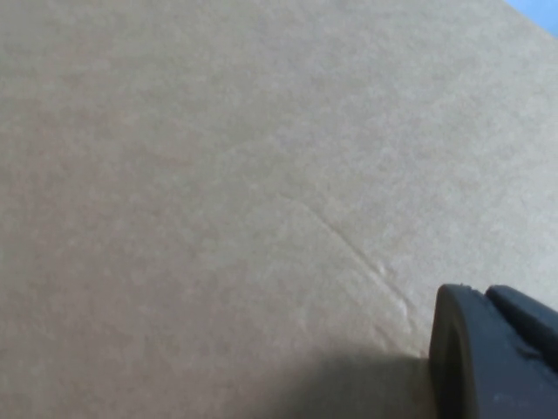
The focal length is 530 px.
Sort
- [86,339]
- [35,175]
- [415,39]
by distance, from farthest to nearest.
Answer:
[415,39], [35,175], [86,339]

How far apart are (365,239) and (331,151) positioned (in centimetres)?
3.4

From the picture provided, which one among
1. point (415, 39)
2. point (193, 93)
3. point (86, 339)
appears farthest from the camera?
point (415, 39)

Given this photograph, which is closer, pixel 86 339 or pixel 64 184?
pixel 86 339

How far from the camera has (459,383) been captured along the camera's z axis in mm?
99

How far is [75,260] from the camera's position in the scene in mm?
127

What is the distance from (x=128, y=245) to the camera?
132 millimetres

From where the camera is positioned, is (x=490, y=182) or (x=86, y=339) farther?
(x=490, y=182)

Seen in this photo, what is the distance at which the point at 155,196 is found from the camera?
0.143 m

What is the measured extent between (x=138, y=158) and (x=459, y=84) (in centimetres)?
13.0

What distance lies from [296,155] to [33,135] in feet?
0.246

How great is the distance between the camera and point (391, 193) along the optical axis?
16.5 centimetres

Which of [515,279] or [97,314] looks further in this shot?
[515,279]

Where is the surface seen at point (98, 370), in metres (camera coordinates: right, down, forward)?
(-0.037, 0.033, 0.113)

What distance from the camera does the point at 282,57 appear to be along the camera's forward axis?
0.629 ft

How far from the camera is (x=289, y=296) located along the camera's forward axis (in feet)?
0.442

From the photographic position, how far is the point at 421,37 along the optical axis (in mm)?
222

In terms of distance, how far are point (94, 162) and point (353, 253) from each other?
7.5cm

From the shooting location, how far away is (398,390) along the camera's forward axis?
0.126 meters

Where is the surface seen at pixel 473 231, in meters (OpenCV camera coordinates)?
(0.062, 0.005, 0.164)

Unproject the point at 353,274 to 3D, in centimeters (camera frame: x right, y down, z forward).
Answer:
(2.2, 1.6, 14.4)

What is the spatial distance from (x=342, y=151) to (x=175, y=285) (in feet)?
0.239

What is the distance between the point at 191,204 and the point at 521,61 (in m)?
0.167
